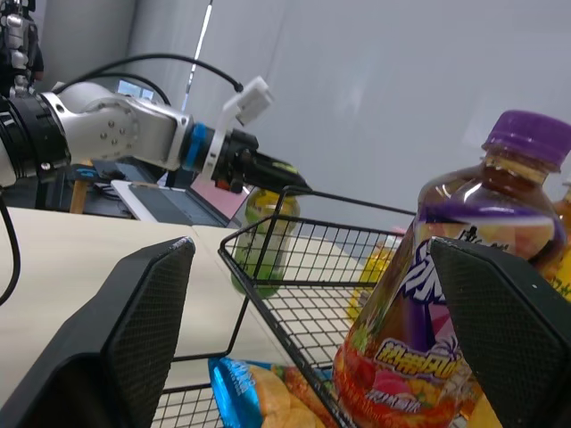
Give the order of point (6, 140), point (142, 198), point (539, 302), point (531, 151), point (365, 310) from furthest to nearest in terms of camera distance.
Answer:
point (142, 198)
point (6, 140)
point (365, 310)
point (531, 151)
point (539, 302)

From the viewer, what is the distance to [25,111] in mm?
274

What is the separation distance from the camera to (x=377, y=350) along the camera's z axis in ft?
0.55

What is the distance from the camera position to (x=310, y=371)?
5.53 inches

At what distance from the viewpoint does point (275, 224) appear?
0.25m

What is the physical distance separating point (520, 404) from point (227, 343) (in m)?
0.38

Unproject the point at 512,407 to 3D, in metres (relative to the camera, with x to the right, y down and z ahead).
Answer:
(0.045, 0.038, 0.069)

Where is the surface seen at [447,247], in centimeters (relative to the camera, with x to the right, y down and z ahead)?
(4.3, 0.8, 9.5)

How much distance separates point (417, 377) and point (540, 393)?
105 millimetres

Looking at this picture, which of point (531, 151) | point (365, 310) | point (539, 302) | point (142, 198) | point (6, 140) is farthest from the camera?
point (142, 198)

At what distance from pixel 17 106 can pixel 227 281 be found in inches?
14.20

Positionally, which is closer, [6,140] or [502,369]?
[502,369]

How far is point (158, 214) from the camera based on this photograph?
107.1 centimetres

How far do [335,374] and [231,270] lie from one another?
0.09 meters

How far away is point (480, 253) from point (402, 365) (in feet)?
0.32

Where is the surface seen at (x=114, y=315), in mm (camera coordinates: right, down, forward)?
(-30, 17, 61)

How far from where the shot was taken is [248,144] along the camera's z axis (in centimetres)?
34.8

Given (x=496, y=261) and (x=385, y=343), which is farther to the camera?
(x=385, y=343)

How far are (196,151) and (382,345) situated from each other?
252mm

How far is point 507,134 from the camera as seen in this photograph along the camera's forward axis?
0.14m

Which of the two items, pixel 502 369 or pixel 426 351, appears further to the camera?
pixel 426 351

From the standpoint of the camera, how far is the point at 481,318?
0.258 feet

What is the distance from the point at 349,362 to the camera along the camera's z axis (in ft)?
0.64
